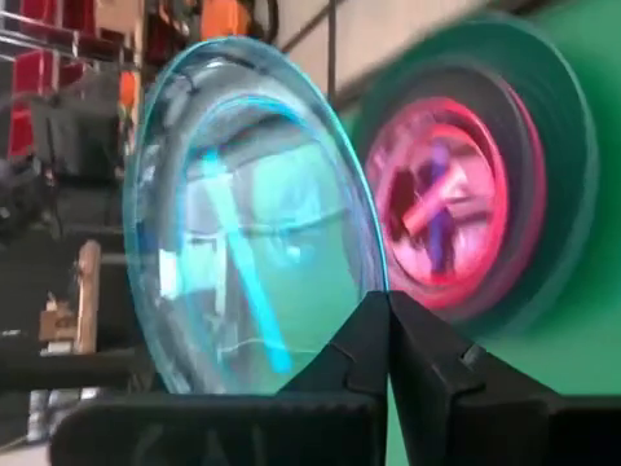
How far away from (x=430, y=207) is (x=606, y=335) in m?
0.140

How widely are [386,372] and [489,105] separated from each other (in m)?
0.244

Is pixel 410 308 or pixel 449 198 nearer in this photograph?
pixel 410 308

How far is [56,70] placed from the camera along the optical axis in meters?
2.874

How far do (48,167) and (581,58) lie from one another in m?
0.506

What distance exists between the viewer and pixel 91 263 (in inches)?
96.10

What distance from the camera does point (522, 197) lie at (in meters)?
0.237

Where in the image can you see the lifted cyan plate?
[251, 221]

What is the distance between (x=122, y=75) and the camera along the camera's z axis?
9.175 ft

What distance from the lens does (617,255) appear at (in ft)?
0.724

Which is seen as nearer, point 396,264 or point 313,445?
point 313,445

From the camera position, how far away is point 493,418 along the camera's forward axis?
0.045 metres

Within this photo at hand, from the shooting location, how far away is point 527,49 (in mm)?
246

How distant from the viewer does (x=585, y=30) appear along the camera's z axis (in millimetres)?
242

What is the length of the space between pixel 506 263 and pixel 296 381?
22.1 cm

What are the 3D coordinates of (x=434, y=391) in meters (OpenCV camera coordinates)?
(0.020, 0.025, 0.065)

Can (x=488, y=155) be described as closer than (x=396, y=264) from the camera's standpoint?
Yes

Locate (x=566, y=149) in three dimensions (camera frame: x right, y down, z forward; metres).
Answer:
(0.146, -0.048, 0.226)
